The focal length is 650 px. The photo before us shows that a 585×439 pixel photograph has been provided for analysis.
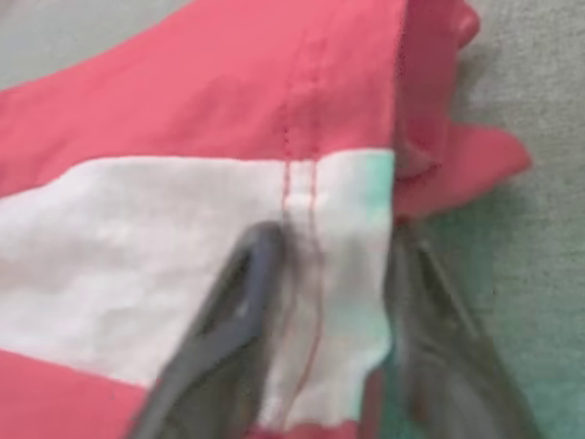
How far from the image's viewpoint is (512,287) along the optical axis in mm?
120

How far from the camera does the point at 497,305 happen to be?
0.12 meters

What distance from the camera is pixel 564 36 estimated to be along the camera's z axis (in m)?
0.15

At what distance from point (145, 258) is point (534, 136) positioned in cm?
8.4

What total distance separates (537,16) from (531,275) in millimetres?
73

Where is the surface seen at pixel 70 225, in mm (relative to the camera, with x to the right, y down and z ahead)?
(-45, 1, 134)

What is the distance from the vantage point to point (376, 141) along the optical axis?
0.10 metres

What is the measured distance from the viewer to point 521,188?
0.13 meters

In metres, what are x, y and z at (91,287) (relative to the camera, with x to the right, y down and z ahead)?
(-0.040, 0.013, 0.131)

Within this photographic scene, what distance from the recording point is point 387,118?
0.10 meters

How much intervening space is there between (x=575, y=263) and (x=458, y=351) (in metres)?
0.05

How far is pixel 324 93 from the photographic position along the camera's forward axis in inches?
4.20

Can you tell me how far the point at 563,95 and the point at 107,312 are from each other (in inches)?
4.15

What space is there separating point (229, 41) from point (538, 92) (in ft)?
0.23

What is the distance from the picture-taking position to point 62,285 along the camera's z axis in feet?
0.44

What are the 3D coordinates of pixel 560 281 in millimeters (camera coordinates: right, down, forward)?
(48, 11, 115)

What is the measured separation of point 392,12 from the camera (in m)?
0.11
